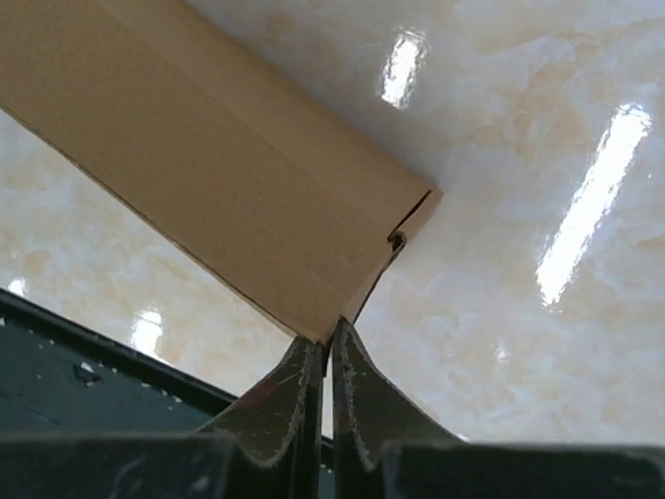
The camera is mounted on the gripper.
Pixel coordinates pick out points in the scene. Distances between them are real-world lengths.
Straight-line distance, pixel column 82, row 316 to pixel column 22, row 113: 21 centimetres.
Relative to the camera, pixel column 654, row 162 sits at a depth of 22 centimetres.
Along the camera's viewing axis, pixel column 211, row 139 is 16 centimetres out.
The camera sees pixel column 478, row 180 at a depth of 25 centimetres.
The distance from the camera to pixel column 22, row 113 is 16 centimetres.
